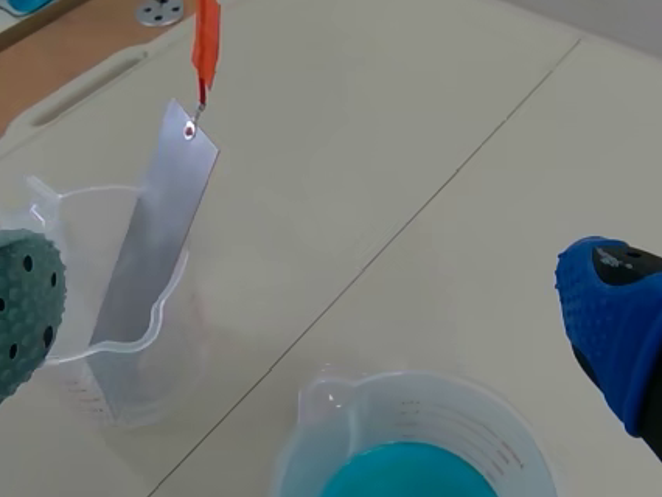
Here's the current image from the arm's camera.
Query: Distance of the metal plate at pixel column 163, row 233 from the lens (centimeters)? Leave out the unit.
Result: 26.0
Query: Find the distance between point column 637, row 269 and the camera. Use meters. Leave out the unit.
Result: 0.091
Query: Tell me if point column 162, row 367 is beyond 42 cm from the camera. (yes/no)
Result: no
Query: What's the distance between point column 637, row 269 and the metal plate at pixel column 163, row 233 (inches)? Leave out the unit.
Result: 8.1
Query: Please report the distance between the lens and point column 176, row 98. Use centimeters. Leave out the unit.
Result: 45.0
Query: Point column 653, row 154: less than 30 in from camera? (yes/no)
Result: yes
